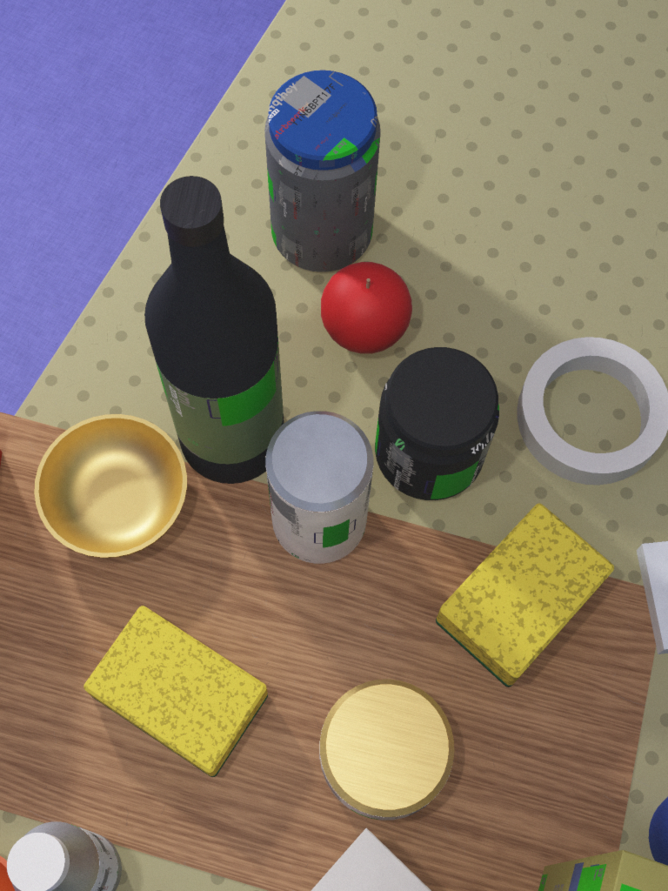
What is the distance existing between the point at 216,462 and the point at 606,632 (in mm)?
290

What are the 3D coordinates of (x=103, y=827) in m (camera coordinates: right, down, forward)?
(-0.147, 0.244, 0.757)

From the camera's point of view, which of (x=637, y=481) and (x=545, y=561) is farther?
(x=637, y=481)

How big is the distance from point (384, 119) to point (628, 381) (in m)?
0.293

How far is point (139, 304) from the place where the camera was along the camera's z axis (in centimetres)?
89.6

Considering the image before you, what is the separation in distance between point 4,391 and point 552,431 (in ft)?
2.976

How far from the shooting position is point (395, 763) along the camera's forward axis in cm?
74.0

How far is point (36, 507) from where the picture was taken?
80.4cm

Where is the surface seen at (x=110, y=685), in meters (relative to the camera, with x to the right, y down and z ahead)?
(-0.143, 0.154, 0.761)

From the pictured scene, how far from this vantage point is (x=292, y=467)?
71.9cm

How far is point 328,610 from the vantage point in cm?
81.1

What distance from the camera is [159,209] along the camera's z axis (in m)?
0.927

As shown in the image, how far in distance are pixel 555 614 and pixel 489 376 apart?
16.2cm

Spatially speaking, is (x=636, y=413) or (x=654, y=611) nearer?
(x=654, y=611)

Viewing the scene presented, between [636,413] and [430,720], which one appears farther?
[636,413]

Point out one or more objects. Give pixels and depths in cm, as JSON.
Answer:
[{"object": "jar", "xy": [436, 423], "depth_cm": 75.7}]

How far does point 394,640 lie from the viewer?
804 mm

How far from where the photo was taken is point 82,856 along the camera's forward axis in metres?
0.648
